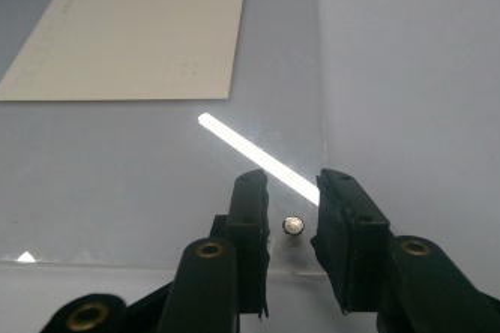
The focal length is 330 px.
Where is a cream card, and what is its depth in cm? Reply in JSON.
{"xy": [132, 47], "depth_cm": 18.9}
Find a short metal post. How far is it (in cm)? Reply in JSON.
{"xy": [292, 224], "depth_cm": 12.3}
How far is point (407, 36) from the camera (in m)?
0.18
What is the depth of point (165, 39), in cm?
19.1
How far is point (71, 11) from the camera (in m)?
0.21
